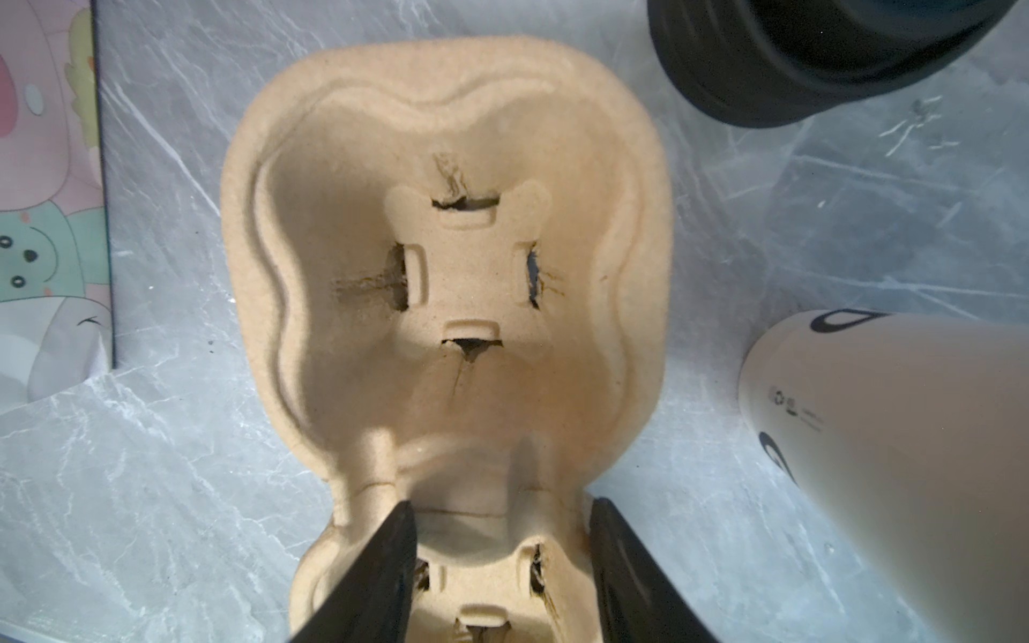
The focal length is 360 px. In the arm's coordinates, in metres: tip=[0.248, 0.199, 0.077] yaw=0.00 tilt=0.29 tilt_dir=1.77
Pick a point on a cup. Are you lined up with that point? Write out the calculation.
Cup: pixel (891, 445)
Spot straight below the gripper: (498, 518)
Gap right in the image ≈ 0.097 m
Gap up in the image ≈ 0.020 m
Image right, in the arm's axes = (cos(yaw), sin(yaw)) = (cos(0.00), sin(0.00)) = (1.000, 0.000)
Image up, in the arm's axes = (-sin(yaw), cos(yaw)) = (0.000, 1.000)
Move = gap right × image right + gap up × image up = 0.097 × (1.000, 0.000) + 0.020 × (0.000, 1.000) = (0.097, 0.020) m
Target = tip + move = (0.248, 0.199) + (0.097, 0.020) = (0.345, 0.219) m
Length of the move = √(0.097² + 0.020²) = 0.099 m
Lined up (within 0.02 m)? 0.099 ≥ 0.02, so no
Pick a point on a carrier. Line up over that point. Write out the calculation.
Carrier: pixel (445, 139)
Spot straight below the gripper: (498, 518)
Gap right in the image ≈ -0.013 m
Gap up in the image ≈ 0.089 m
Image right, in the arm's axes = (cos(yaw), sin(yaw)) = (cos(0.00), sin(0.00)) = (1.000, 0.000)
Image up, in the arm's axes = (-sin(yaw), cos(yaw)) = (0.000, 1.000)
Move = gap right × image right + gap up × image up = -0.013 × (1.000, 0.000) + 0.089 × (0.000, 1.000) = (-0.013, 0.089) m
Target = tip + move = (0.248, 0.199) + (-0.013, 0.089) = (0.235, 0.288) m
Length of the move = √((-0.013)² + 0.089²) = 0.090 m
Already lined up (within 0.02 m)? 0.090 ≥ 0.02, so no
